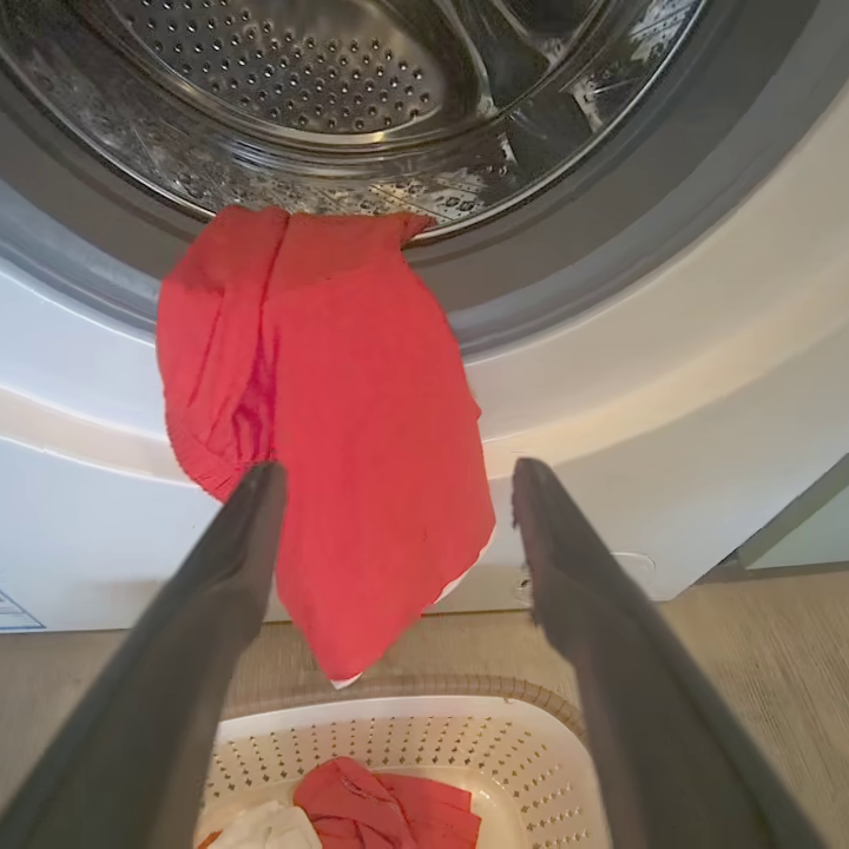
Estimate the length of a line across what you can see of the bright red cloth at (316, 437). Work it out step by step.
True size: about 13.3 cm
Opposite edges: (187, 473), (472, 395)
Apparent size = sqrt((472 - 187)^2 + (473 - 395)^2) = 295 px
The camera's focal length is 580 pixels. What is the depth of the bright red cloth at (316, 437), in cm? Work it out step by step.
Distance = focal length * true size / apparent size = 580 * 13.3 / 295 = 26.1 cm
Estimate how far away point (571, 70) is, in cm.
48.5
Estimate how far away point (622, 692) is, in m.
0.065
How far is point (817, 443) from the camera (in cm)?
32.8
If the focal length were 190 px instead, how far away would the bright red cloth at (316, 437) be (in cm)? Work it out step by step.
Distance = focal length * true size / apparent size = 190 * 13.3 / 295 = 8.6 cm
